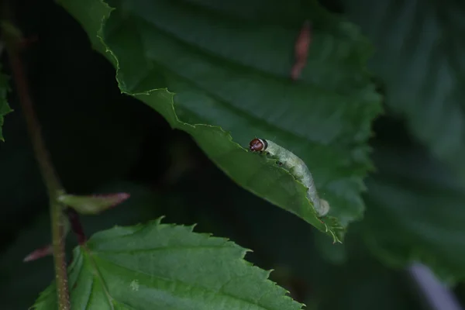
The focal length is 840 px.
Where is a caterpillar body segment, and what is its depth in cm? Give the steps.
Pixel: (293, 170)
Edges: (258, 138), (328, 211)
Apparent span = √((328 - 258)² + (211 - 138)²) = 101 px
True span ≈ 1.7 cm
Distance from the camera = focal length · true span / apparent span = 840 · 1.7 / 101 = 14.1 cm
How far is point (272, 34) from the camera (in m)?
0.166
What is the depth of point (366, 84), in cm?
16.3
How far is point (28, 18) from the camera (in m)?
0.183
